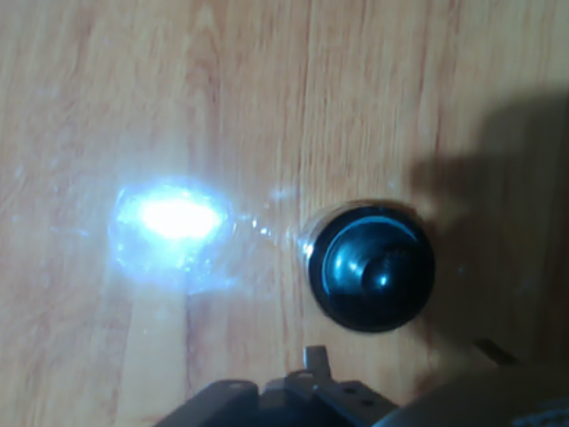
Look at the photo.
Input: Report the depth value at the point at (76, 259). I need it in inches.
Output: ~17 in
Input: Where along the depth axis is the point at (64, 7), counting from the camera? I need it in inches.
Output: ~17 in
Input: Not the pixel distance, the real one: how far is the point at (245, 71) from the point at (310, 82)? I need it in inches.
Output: ~2 in
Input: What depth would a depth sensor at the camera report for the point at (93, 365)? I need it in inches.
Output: ~17 in
